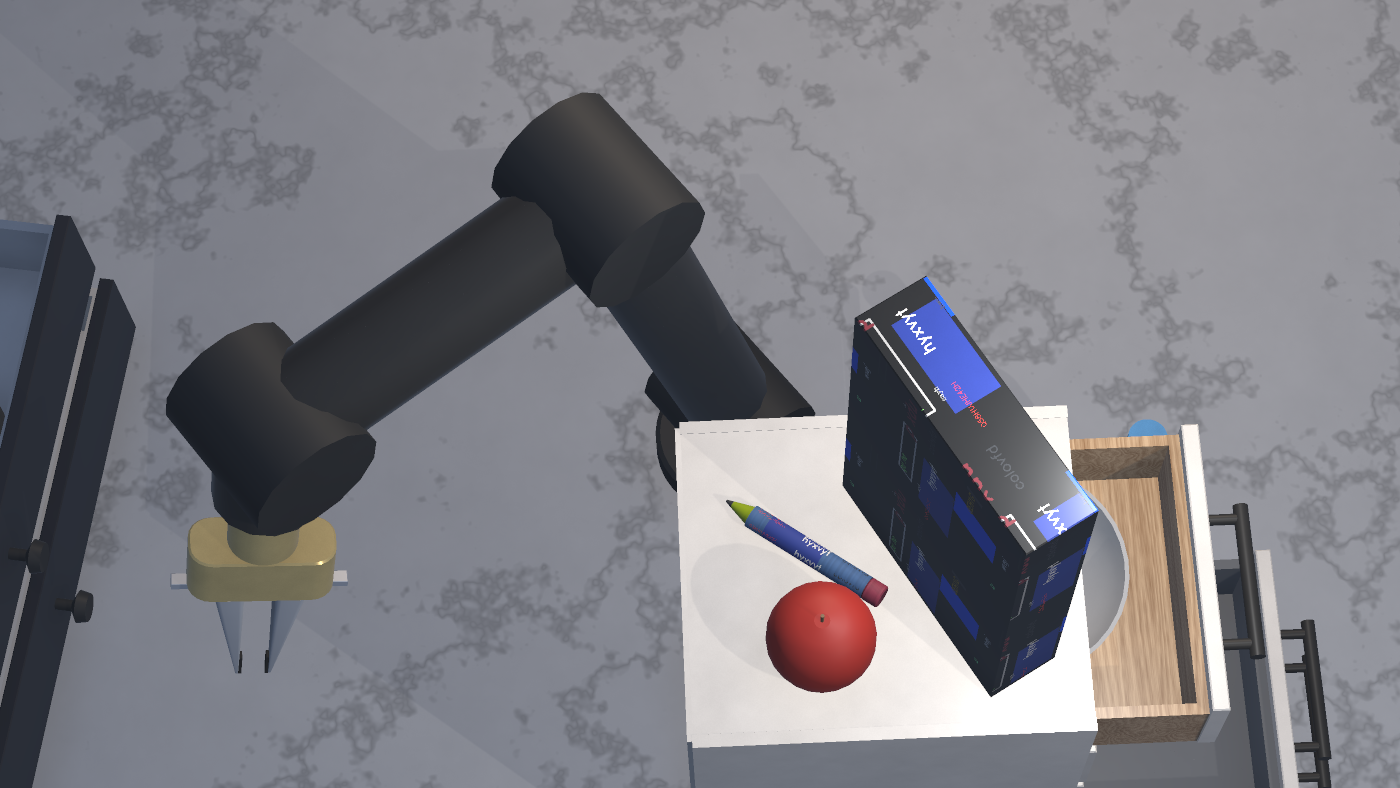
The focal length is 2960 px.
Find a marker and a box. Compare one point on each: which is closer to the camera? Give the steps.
Marker: pixel (810, 552), depth ≈ 202.5 cm
Box: pixel (962, 486), depth ≈ 178.2 cm
Depths: 178.2 < 202.5
Answer: box
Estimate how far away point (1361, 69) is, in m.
2.71
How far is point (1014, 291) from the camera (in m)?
2.63
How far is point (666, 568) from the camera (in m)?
2.53
